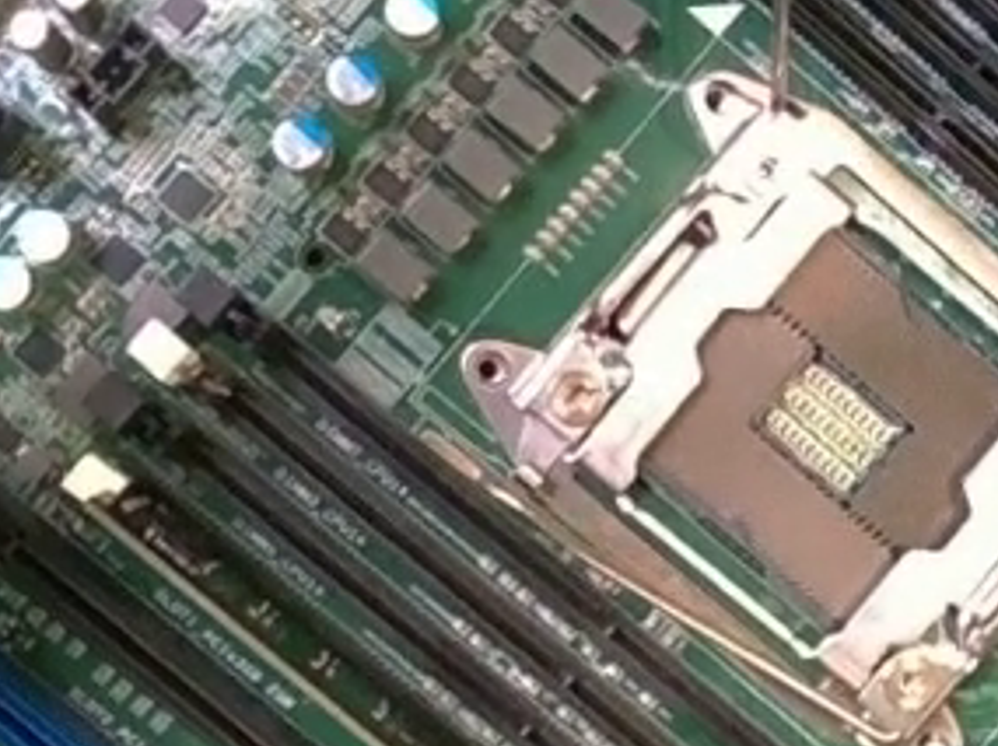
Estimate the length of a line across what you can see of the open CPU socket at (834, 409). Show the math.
Physical size ~ 7.7 cm
Edges: (667, 606), (978, 241)
Apparent size = sqrt((978 - 667)**2 + (606 - 241)**2) = 480 px
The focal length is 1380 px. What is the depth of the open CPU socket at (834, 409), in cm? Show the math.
Depth = focal length * physical size / apparent size = 1380 * 7.7 / 480 = 22.1 cm
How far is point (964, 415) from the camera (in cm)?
22.0
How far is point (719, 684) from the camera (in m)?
0.222
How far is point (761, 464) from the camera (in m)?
0.219
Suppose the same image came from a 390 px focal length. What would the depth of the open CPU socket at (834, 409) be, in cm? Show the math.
Depth = focal length * physical size / apparent size = 390 * 7.7 / 480 = 6.3 cm
